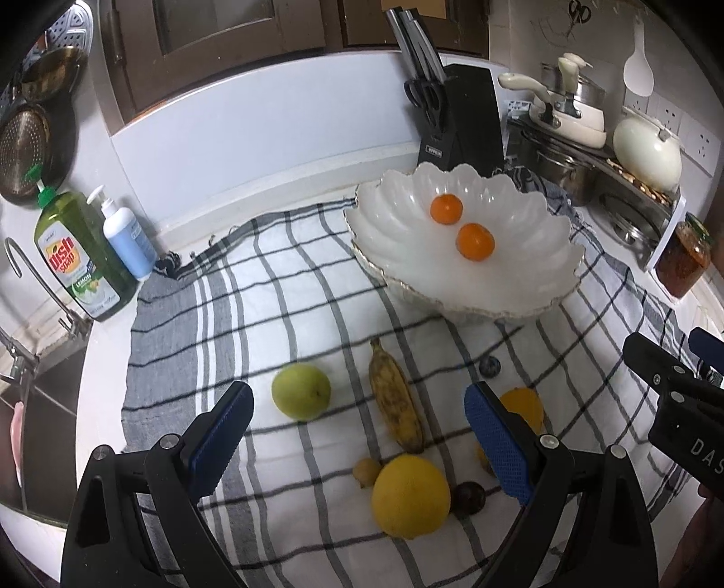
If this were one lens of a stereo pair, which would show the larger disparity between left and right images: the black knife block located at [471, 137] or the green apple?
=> the green apple
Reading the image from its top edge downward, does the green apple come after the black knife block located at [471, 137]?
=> yes
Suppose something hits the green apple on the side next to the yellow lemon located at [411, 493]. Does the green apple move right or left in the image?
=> left
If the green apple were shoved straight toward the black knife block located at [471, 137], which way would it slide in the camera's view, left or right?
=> right
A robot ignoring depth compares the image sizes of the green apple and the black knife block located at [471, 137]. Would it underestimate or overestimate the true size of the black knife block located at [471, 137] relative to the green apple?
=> underestimate
